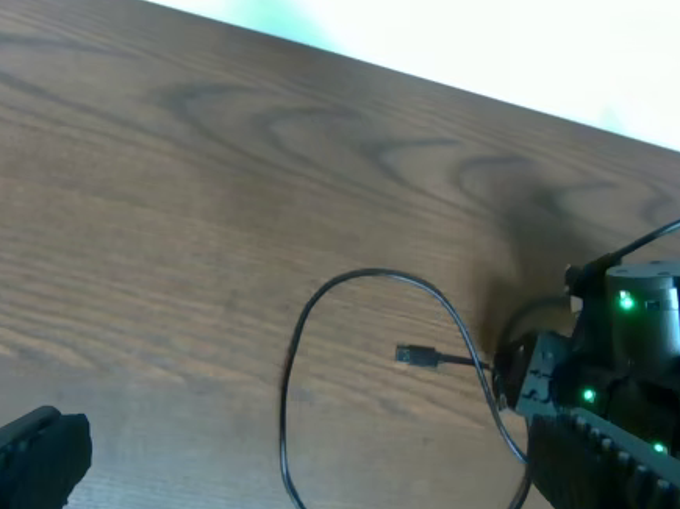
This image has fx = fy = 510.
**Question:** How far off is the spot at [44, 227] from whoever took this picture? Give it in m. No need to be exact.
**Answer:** About 0.41 metres

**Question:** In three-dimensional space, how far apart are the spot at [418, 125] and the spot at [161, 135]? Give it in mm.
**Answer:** About 260 millimetres

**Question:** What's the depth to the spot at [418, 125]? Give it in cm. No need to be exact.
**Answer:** About 54 centimetres

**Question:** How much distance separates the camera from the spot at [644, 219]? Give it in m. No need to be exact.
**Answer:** About 0.59 metres

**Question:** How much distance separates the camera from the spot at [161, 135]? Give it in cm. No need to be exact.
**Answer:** About 46 centimetres

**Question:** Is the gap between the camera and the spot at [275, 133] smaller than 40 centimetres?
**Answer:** Nope

